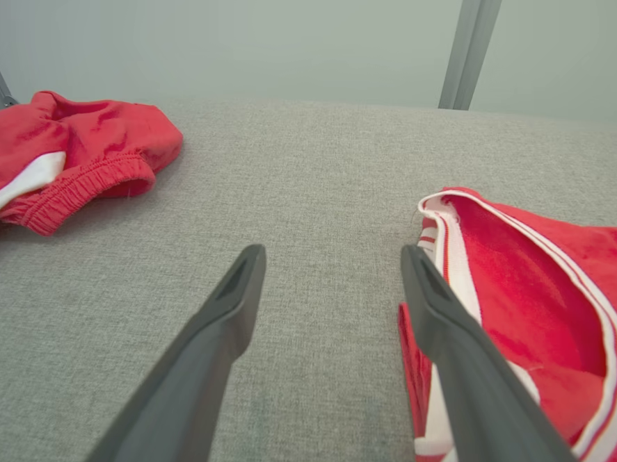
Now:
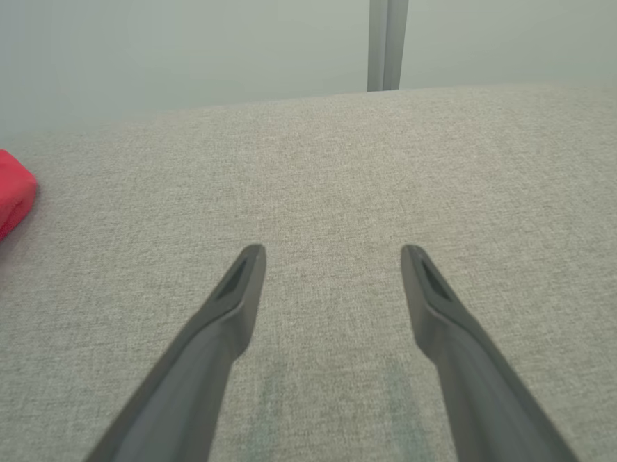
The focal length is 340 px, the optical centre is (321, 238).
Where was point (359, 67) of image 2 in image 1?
[435, 88]
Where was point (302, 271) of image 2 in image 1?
[395, 230]
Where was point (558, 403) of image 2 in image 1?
hidden
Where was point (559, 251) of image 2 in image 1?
hidden
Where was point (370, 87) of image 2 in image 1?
[442, 104]
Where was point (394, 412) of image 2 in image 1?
hidden
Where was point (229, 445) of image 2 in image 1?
[342, 328]
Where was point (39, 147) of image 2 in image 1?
[174, 110]
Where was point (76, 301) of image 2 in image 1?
[224, 221]
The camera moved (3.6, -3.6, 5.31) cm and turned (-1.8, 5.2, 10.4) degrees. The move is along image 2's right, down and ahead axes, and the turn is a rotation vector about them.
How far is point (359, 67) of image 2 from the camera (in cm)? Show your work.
In image 1: (435, 88)
Lens distortion: small
Corrected for the turn = (435, 88) rotated by (1.8, -5.2, -10.4) degrees = (374, 63)
Disparity in x = 374 − 359 = 15 px
Pixels from centre = 374 − 321 = 53 px
Depth = (focal length × move right − pixels from centre × move ahead) / disparity = (340 × 3.6 − 53 × 5.31) / 15 = (1224 − 281.43) / 15 = 942.57 / 15 = 62.8 cm
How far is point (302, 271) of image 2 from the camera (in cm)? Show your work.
In image 1: (395, 230)
Lens distortion: small
Corrected for the turn = (395, 230) rotated by (1.8, -5.2, -10.4) degrees = (360, 209)
Disparity in y = 209 − 271 = -62 px
Pixels from centre = 209 − 238 = -29 px
Depth = (focal length × move down − pixels from centre × move ahead) / disparity = (340 × (-3.6) − (-29) × 5.31) / (-62) = (-1224 − (-153.99)) / (-62) = -1070.01 / (-62) = 17.3 cm
